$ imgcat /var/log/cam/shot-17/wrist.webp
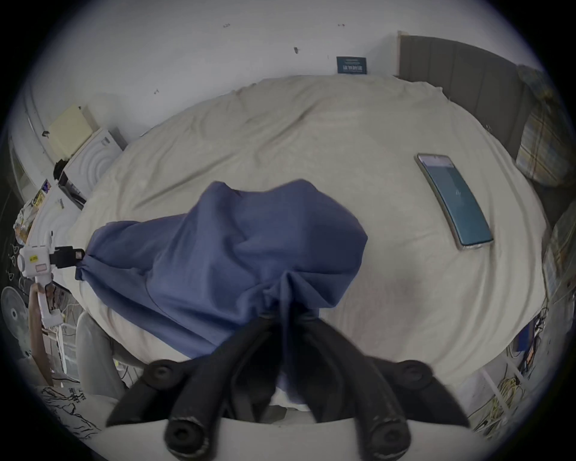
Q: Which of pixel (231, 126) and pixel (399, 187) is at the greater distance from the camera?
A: Pixel (231, 126).
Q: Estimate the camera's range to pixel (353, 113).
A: ~0.282 m.
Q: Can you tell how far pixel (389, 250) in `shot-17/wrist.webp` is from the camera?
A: ~0.151 m.
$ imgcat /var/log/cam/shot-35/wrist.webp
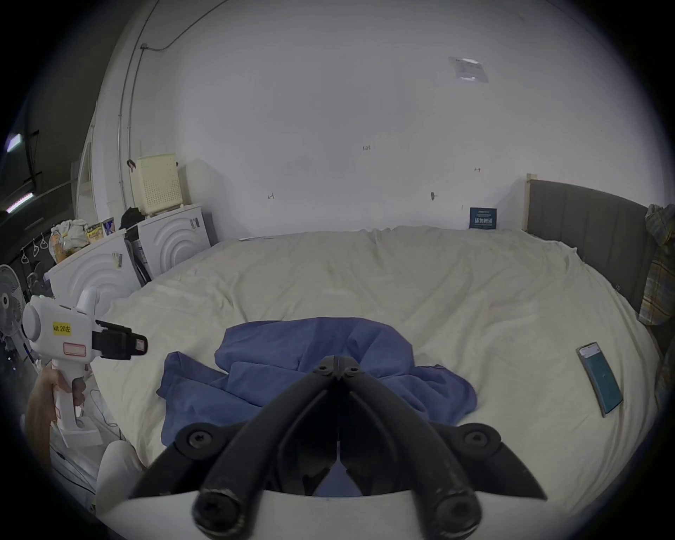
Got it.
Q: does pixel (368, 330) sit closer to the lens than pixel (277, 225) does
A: Yes.
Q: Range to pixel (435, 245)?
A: ~0.700 m.
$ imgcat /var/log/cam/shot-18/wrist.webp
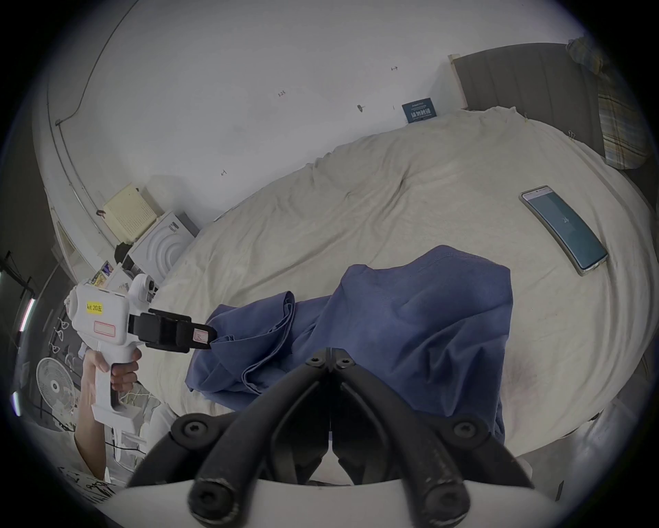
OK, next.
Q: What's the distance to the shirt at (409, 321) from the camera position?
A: ~0.132 m.
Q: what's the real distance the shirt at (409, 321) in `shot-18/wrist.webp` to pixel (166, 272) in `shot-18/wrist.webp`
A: ~1.585 m.
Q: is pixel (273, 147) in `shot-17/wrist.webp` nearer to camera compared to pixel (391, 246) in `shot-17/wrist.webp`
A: No.
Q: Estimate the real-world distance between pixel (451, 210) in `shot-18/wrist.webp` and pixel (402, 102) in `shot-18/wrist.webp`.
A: ~0.949 m.
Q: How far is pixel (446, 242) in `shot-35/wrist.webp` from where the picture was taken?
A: ~0.723 m.
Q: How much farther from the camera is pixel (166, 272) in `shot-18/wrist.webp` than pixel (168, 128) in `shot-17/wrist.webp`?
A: 0.517 m.
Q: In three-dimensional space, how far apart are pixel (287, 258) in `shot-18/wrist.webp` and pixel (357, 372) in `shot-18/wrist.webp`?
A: ~0.318 m.
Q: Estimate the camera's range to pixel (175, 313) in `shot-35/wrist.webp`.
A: ~0.462 m.
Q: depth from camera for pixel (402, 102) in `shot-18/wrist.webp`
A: ~0.757 m.
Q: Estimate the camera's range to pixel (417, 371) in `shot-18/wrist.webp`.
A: ~0.106 m.
